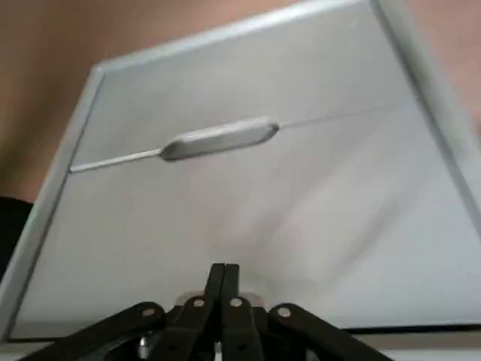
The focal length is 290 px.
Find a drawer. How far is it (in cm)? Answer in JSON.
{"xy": [326, 63], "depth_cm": 25.4}
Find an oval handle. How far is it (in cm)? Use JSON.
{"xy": [249, 131], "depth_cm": 24.4}
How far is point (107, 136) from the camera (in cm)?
29.4
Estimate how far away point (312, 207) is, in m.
0.18
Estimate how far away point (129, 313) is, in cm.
10.1
